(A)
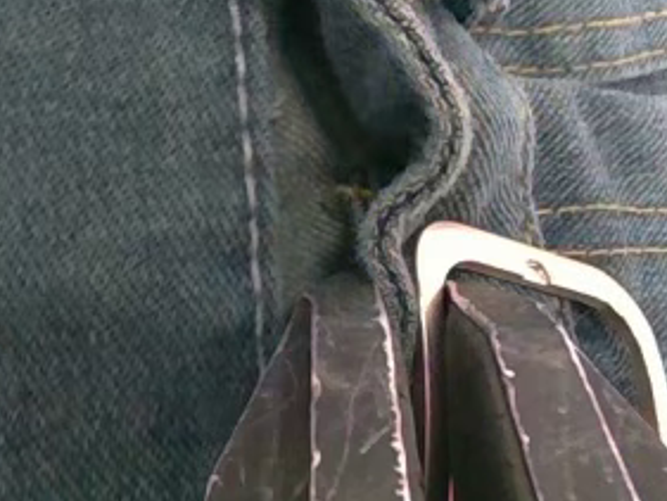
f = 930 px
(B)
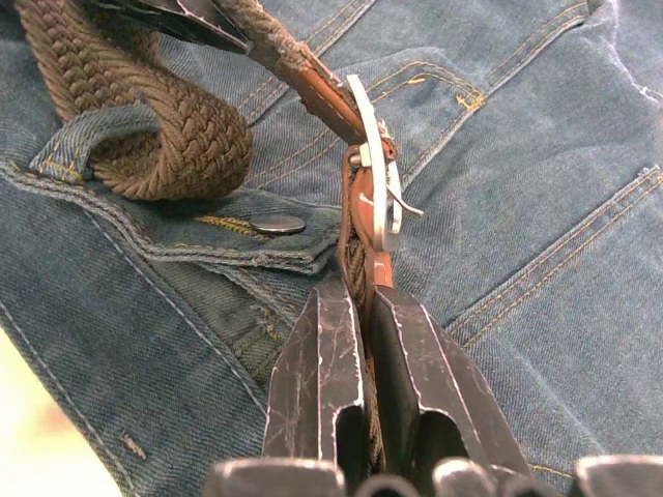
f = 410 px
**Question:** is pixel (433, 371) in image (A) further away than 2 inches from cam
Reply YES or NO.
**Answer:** YES

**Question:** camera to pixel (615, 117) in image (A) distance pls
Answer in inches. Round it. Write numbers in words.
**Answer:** Five inches

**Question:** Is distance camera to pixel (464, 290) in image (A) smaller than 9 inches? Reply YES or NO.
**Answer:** YES

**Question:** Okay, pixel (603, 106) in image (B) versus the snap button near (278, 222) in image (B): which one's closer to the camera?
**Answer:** The snap button near (278, 222) in image (B)

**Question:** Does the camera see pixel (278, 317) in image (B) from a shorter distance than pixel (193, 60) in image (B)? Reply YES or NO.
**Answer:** YES

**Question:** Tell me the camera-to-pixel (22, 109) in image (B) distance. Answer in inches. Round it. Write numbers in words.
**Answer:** Five inches

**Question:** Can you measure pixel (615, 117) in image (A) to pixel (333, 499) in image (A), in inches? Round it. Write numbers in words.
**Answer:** Three inches

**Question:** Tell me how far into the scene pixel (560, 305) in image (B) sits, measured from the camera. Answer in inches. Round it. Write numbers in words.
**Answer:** Six inches

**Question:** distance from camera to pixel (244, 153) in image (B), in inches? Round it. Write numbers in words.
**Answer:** Five inches

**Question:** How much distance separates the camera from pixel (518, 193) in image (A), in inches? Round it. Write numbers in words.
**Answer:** Four inches

